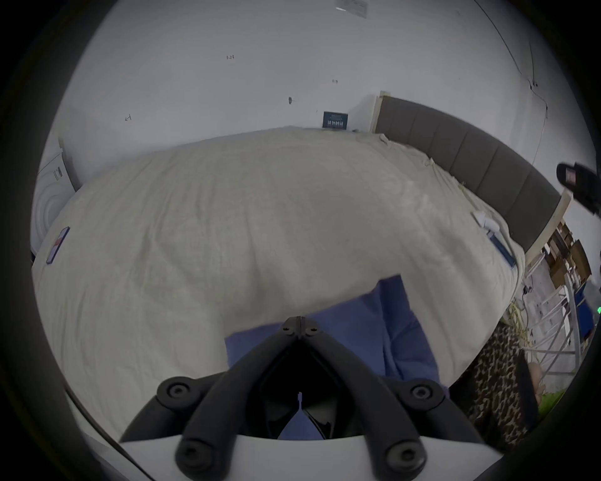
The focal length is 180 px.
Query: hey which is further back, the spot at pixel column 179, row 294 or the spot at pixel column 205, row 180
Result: The spot at pixel column 205, row 180.
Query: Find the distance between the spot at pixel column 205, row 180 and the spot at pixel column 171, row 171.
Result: 199mm.
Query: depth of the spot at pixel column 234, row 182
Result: 408mm.
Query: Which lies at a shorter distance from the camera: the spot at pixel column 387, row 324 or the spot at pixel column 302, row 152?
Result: The spot at pixel column 387, row 324.
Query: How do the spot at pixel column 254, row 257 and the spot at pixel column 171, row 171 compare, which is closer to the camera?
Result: The spot at pixel column 254, row 257.
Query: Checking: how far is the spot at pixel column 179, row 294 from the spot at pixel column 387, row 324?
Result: 280mm.
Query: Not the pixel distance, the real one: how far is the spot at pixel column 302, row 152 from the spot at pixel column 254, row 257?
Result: 470mm.
